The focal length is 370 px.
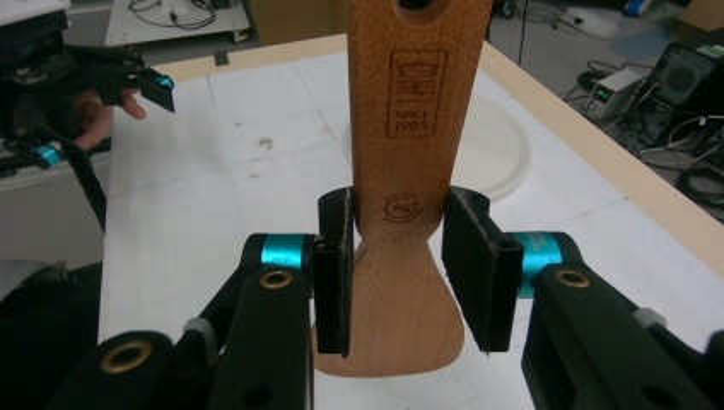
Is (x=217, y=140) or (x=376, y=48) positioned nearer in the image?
(x=376, y=48)

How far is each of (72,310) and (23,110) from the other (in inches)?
8.07

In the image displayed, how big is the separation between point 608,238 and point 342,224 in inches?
14.18

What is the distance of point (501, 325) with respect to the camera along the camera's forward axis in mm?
78

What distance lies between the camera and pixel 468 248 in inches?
3.41

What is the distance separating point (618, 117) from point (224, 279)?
1721 mm

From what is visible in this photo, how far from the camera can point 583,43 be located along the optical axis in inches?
79.34

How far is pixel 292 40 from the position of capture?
6.108 ft

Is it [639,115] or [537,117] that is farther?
[639,115]

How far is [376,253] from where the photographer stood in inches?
4.68

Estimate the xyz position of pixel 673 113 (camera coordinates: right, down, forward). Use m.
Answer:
(1.123, -0.327, 1.326)

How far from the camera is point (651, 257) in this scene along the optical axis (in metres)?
0.34

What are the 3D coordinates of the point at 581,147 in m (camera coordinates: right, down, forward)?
(0.278, -0.072, 0.467)

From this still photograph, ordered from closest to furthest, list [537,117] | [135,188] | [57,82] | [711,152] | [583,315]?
[583,315], [57,82], [135,188], [537,117], [711,152]

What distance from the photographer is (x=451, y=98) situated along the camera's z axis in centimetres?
8.2

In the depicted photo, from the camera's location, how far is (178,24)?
1.84 m

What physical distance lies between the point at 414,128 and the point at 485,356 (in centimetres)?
24.5
